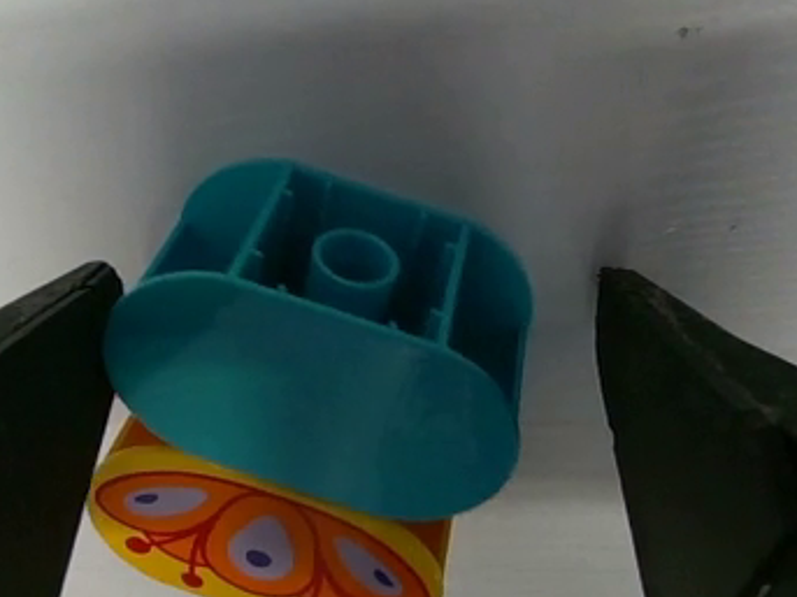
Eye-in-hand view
The horizontal offset in the image from the tool tip to the yellow-orange printed lego at (268,549) is 1.5 cm left.
From the end effector fingertips to the teal rounded lego at (326,340) it is 2.5 cm.
In camera coordinates, the yellow-orange printed lego at (268,549) has a depth of 15.2 cm.
